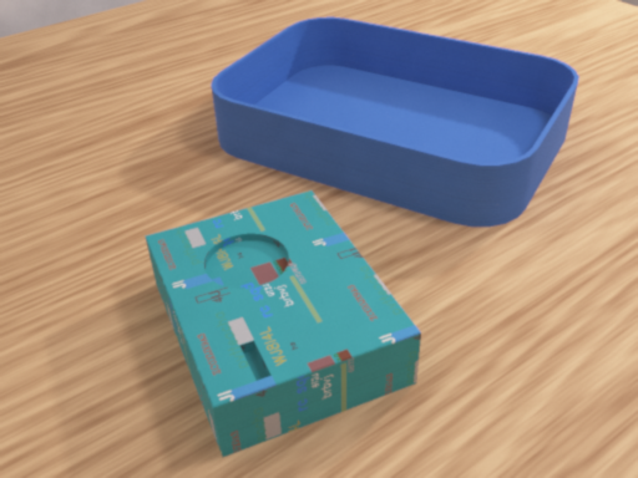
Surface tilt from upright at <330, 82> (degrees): 90
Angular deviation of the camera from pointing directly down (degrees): 51
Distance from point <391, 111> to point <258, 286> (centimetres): 24
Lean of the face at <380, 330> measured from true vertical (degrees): 90
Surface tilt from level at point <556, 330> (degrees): 0
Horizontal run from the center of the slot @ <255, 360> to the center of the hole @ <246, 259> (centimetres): 6
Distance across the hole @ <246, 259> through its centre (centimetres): 4
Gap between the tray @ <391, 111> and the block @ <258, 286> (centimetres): 5
